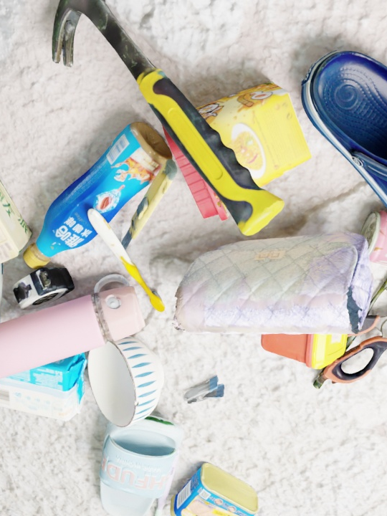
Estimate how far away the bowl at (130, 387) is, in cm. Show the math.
Edge pixels: (126, 337), (126, 426)
Actual span across the line of sight ≈ 11.4 cm
Apparent span = 426 - 337 = 89 px
Focal length ≈ 660 px
Depth = focal length * actual span / apparent span = 660 * 11.4 / 89 = 84.5 cm
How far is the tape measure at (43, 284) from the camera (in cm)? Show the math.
Edge pixels: (14, 295), (70, 275)
Actual span across the line of sight ≈ 7.4 cm
Apparent span = sqrt((70 - 14)^2 + (295 - 275)^2) = 59 px
Depth = focal length * actual span / apparent span = 660 * 7.4 / 59 = 82.8 cm
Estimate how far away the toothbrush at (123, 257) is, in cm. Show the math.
Edge pixels: (88, 209), (162, 311)
Actual span across the line of sight ≈ 14.9 cm
Apparent span = sqrt((162 - 88)^2 + (311 - 209)^2) = 126 px
Depth = focal length * actual span / apparent span = 660 * 14.9 / 126 = 78.0 cm
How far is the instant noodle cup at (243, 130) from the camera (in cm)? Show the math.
Edge pixels: (183, 177), (298, 121)
Actual span across the line of sight ≈ 13.1 cm
Apparent span = sqrt((298 - 183)^2 + (177 - 121)^2) = 128 px
Depth = focal length * actual span / apparent span = 660 * 13.1 / 128 = 67.5 cm
